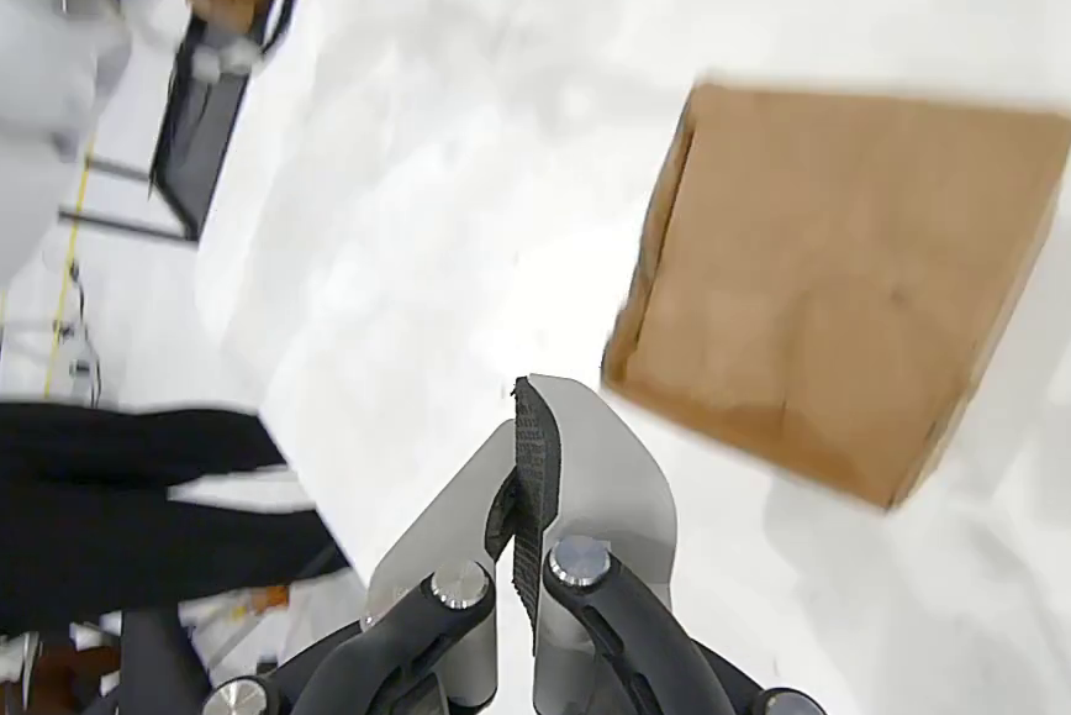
the carton, width
Reply in plain English.
The width across the carton works out to 8.8 cm.
Along the viewing direction, how far away is the carton? Reply in plain English.
In this image, the depth of the carton is roughly 12.9 cm.
